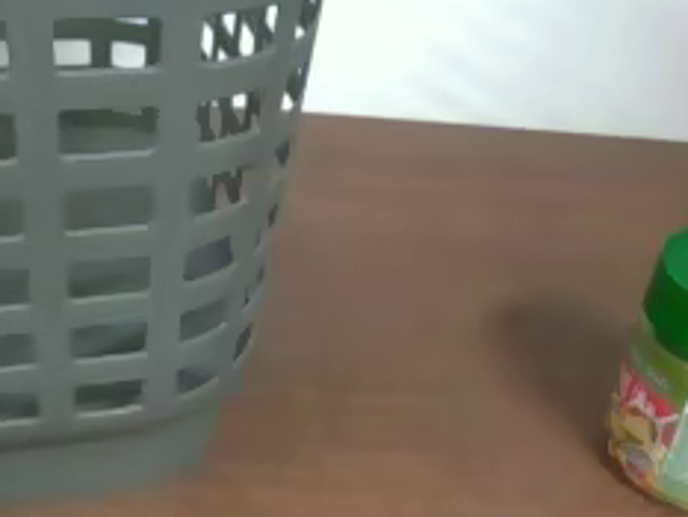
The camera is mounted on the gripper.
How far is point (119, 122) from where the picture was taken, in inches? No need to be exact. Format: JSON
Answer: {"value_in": 9}
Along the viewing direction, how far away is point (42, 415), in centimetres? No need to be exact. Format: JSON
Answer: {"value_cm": 29}
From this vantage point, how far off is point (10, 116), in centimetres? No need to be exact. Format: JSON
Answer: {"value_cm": 22}
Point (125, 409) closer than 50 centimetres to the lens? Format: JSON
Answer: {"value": true}
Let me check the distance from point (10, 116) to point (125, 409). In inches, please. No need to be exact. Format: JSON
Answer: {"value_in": 4}
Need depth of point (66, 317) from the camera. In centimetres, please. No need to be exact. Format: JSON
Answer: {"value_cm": 26}
